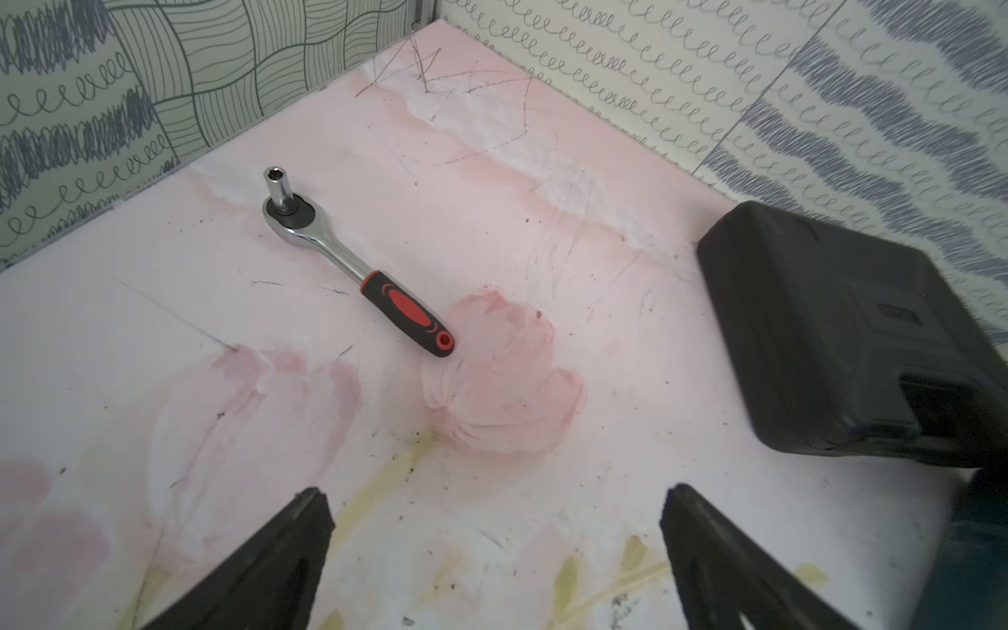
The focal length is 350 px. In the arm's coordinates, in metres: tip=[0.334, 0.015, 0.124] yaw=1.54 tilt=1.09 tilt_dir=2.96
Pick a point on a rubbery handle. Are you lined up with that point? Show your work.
Rubbery handle: pixel (406, 314)
Where the gripper would land if lowered straight down: (441, 534)
Gap right in the image ≈ -0.033 m
Gap up in the image ≈ 0.105 m
Image right, in the arm's axes = (cos(yaw), sin(yaw)) = (cos(1.54), sin(1.54)) = (0.031, 1.000)
Image up, in the arm's axes = (-sin(yaw), cos(yaw)) = (-1.000, 0.031)
Move = gap right × image right + gap up × image up = -0.033 × (0.031, 1.000) + 0.105 × (-1.000, 0.031) = (-0.106, -0.030) m
Target = tip + move = (0.334, 0.015) + (-0.106, -0.030) = (0.228, -0.015) m
Distance to move = √((-0.106)² + (-0.030)²) = 0.110 m
Lined up (within 0.02 m)? 0.110 ≥ 0.02, so no
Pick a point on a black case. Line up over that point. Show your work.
Black case: pixel (818, 327)
Where the gripper would land if lowered straight down: (441, 534)
Gap right in the image ≈ 0.240 m
Gap up in the image ≈ 0.114 m
Image right, in the arm's axes = (cos(yaw), sin(yaw)) = (cos(1.54), sin(1.54)) = (0.031, 1.000)
Image up, in the arm's axes = (-sin(yaw), cos(yaw)) = (-1.000, 0.031)
Move = gap right × image right + gap up × image up = 0.240 × (0.031, 1.000) + 0.114 × (-1.000, 0.031) = (-0.107, 0.244) m
Target = tip + move = (0.334, 0.015) + (-0.107, 0.244) = (0.227, 0.259) m
Distance to move = √((-0.107)² + 0.244²) = 0.266 m
Lined up before the move (within 0.02 m)? 0.266 ≥ 0.02, so no
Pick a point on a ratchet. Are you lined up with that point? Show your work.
Ratchet: pixel (322, 243)
Where the gripper would land if lowered straight down: (441, 534)
Gap right in the image ≈ -0.094 m
Gap up in the image ≈ 0.152 m
Image right, in the arm's axes = (cos(yaw), sin(yaw)) = (cos(1.54), sin(1.54)) = (0.031, 1.000)
Image up, in the arm's axes = (-sin(yaw), cos(yaw)) = (-1.000, 0.031)
Move = gap right × image right + gap up × image up = -0.094 × (0.031, 1.000) + 0.152 × (-1.000, 0.031) = (-0.155, -0.089) m
Target = tip + move = (0.334, 0.015) + (-0.155, -0.089) = (0.179, -0.074) m
Distance to move = √((-0.155)² + (-0.089)²) = 0.179 m
Lined up (within 0.02 m)? 0.179 ≥ 0.02, so no
